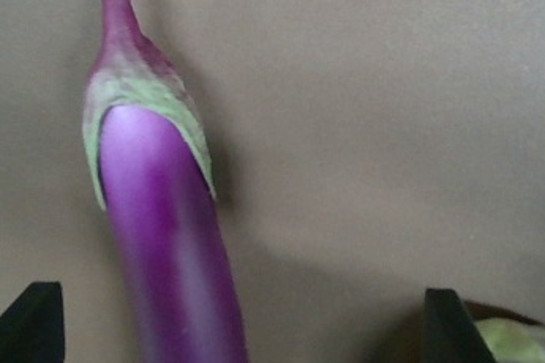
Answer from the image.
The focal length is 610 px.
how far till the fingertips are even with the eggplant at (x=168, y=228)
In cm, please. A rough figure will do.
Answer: 3 cm
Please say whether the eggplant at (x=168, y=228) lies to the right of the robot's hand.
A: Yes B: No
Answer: B: No
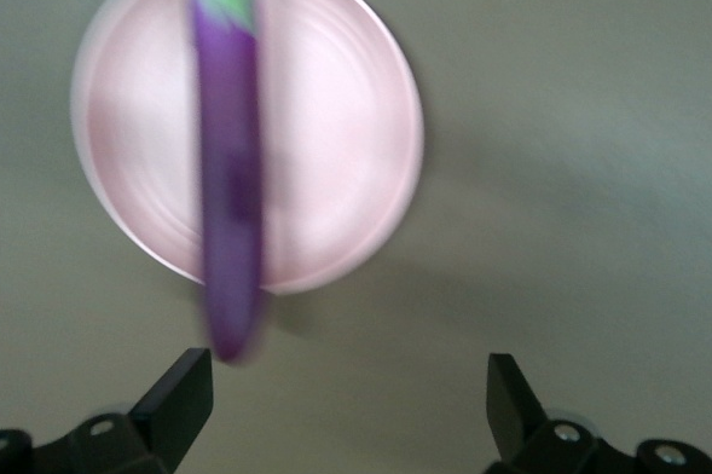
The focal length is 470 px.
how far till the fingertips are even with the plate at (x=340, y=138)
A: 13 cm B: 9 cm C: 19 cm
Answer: A: 13 cm
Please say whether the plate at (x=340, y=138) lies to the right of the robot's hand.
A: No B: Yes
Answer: A: No
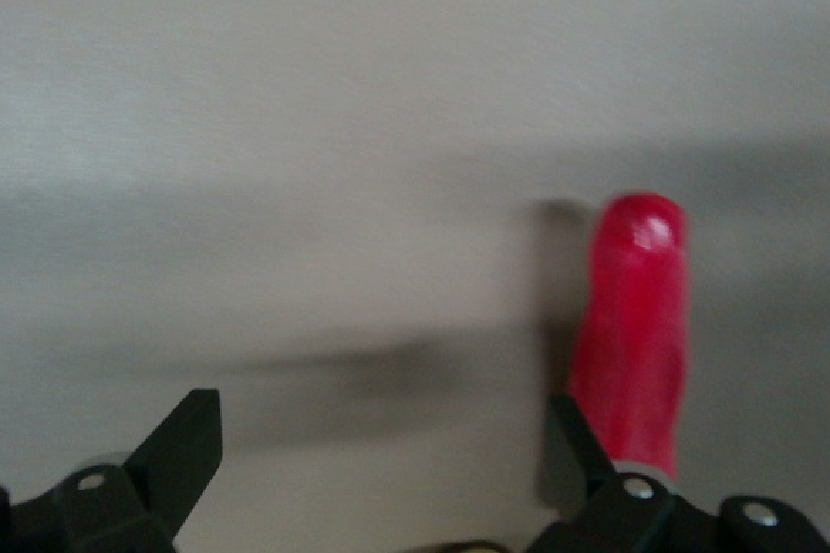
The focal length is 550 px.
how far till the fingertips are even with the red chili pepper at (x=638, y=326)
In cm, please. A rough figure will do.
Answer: 2 cm
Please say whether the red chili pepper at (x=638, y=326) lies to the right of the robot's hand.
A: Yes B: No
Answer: A: Yes
